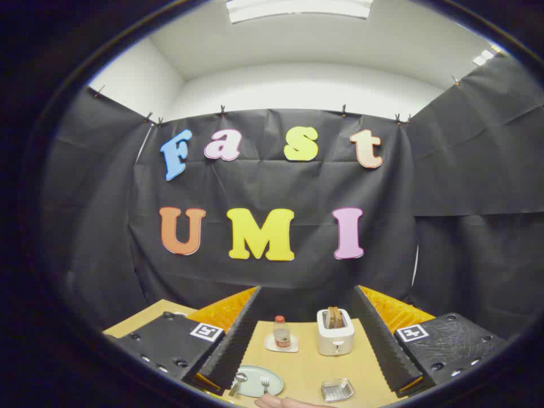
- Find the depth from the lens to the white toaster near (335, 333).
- Approximately 42.7 centimeters.
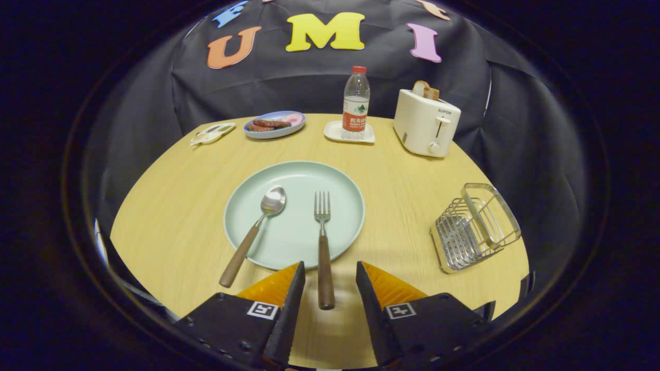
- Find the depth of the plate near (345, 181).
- Approximately 27.4 centimeters.
